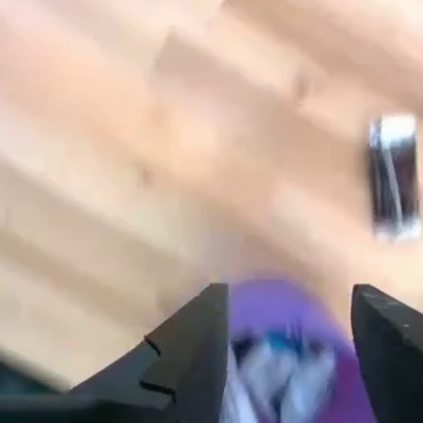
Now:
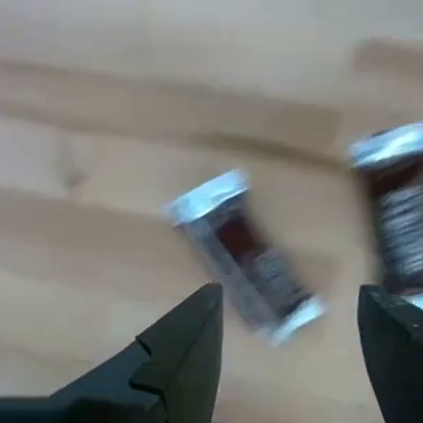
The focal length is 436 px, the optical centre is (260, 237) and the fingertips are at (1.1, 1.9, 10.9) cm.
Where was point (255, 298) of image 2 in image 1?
[397, 204]
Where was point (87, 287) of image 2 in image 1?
[273, 167]
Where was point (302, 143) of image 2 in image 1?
out of view
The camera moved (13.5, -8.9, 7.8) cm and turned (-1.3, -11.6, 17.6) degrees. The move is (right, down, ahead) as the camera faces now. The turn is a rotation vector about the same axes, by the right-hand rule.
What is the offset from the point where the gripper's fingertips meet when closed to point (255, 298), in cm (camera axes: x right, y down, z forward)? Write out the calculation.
In image 1: (397, 204)
Lens distortion: small
With the camera's turn undone = (397, 204) rotated by (1.3, 11.6, -17.6) degrees = (481, 133)
Shift in x = 481 - 255 = 226 px
Pixels from centre = 481 - 260 = 221 px
Depth = (focal length × move right - pixels from centre × move ahead) / shift = (436 × 13.5 - 221 × 7.8) / 226 = (5886 - 1723.8) / 226 = 4162.2 / 226 = 18.4 cm
Right of the camera = (x - centre x) × depth / focal length = (255 - 260) × 18.4 / 436 = -0.2 cm
Down from the camera = (y - centre y) × depth / focal length = (298 - 237) × 18.4 / 436 = 2.6 cm
From the fingertips = (right, down, depth) - fingertips = (-0.2, 2.6, 18.4) - (1.1, 1.9, 10.9) = (-1.3, 0.7, 7.5) cm
Between the fingers? no
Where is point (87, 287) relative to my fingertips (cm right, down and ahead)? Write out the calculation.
In image 1: (273, 167)
Lens distortion: small
With the camera's turn undone = (273, 167) rotated by (1.3, 11.6, -17.6) degrees = (338, 141)
Shift in x = 338 - 87 = 251 px
Pixels from centre = 338 - 260 = 78 px
Depth = (focal length × move right - pixels from centre × move ahead) / shift = (436 × 13.5 - 78 × 7.8) / 251 = (5886 - 608.4) / 251 = 5277.6 / 251 = 21.0 cm
Right of the camera = (x - centre x) × depth / focal length = (87 - 260) × 21.0 / 436 = -8.3 cm
Down from the camera = (y - centre y) × depth / focal length = (287 - 237) × 21.0 / 436 = 2.4 cm
From the fingertips = (right, down, depth) - fingertips = (-8.3, 2.4, 21.0) - (1.1, 1.9, 10.9) = (-9.4, 0.5, 10.1) cm
Between the fingers? no
